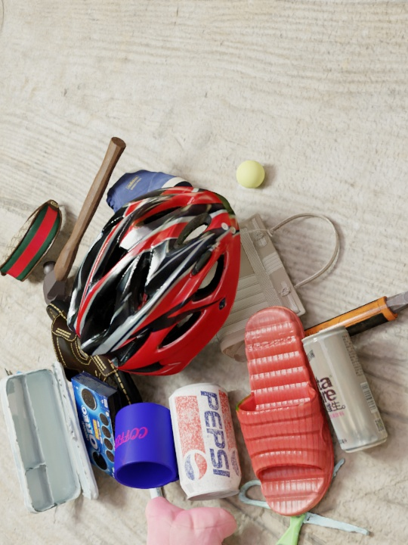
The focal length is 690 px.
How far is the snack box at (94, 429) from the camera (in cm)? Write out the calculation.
Edges: (88, 373), (110, 476)
Actual size across the view: about 15.0 cm
Apparent size = sqrt((110 - 88)^2 + (476 - 373)^2) = 105 px
Distance from the camera = focal length * actual size / apparent size = 690 * 15.0 / 105 = 98.6 cm
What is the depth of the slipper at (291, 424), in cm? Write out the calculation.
Edges: (256, 312), (309, 510)
Actual size across the view: about 24.3 cm
Apparent size = sqrt((309 - 256)^2 + (510 - 312)^2) = 205 px
Distance from the camera = focal length * actual size / apparent size = 690 * 24.3 / 205 = 81.8 cm
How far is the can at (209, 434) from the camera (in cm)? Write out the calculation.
Edges: (197, 383), (213, 499)
Actual size across the view: about 15.0 cm
Apparent size = sqrt((213 - 197)^2 + (499 - 383)^2) = 117 px
Distance from the camera = focal length * actual size / apparent size = 690 * 15.0 / 117 = 88.5 cm
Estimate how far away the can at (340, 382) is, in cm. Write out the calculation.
Edges: (322, 331), (367, 449)
Actual size across the view: about 14.3 cm
Apparent size = sqrt((367 - 322)^2 + (449 - 331)^2) = 126 px
Distance from the camera = focal length * actual size / apparent size = 690 * 14.3 / 126 = 78.3 cm
